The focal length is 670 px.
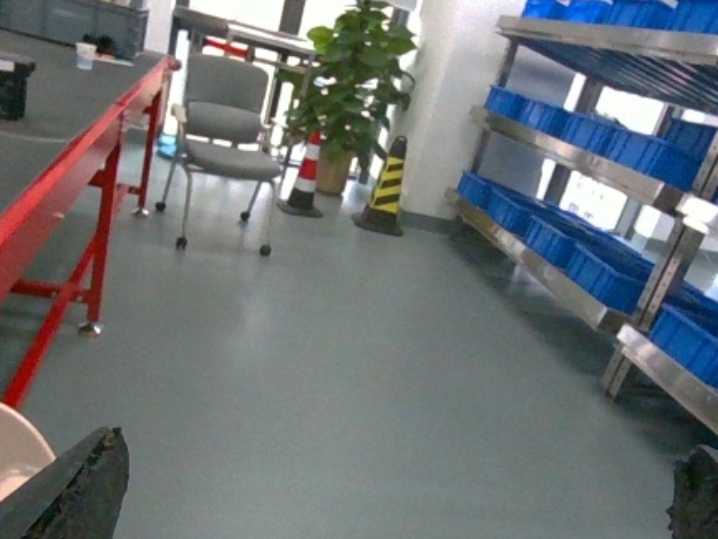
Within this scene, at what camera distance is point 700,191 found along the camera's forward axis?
2766 millimetres

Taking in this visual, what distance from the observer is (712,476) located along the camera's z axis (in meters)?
0.089

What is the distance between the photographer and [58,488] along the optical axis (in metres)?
0.079

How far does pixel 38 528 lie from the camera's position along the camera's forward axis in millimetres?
73

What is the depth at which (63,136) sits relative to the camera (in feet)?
5.112
